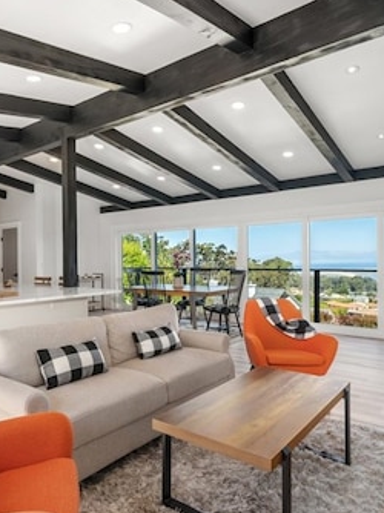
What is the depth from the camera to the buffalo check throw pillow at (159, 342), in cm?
319.3
